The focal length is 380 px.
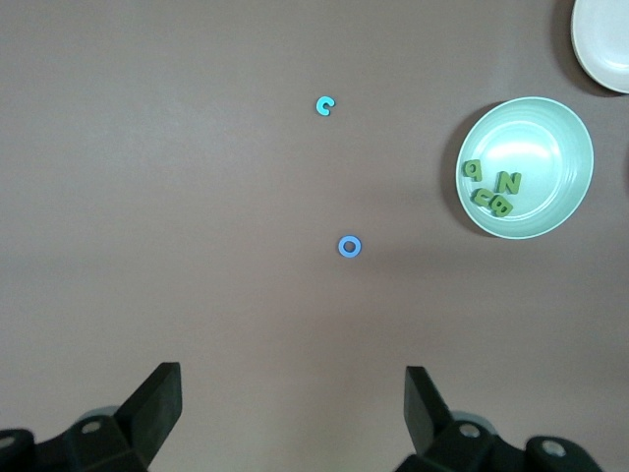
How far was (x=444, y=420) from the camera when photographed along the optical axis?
114 mm

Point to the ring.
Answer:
[349, 247]

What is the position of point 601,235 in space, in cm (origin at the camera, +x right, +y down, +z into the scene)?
(43.9, -0.7, 58.3)

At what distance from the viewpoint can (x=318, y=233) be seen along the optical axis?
569 mm

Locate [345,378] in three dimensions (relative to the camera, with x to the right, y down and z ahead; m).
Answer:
(0.045, 0.224, 0.617)

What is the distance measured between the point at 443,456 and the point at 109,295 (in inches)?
23.55

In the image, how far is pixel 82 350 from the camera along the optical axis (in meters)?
0.593

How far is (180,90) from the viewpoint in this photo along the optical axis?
0.522 metres

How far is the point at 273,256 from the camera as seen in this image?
0.573 m

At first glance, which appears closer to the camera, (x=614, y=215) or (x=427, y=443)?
(x=427, y=443)

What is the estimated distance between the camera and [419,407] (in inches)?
5.01

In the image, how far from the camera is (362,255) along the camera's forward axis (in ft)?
1.894

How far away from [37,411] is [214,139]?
52.6 centimetres

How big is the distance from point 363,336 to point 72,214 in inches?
18.61

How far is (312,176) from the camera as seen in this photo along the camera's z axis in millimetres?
551

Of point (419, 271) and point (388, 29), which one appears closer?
point (388, 29)

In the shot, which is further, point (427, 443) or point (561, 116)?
point (561, 116)

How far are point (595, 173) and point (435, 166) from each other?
0.242 m
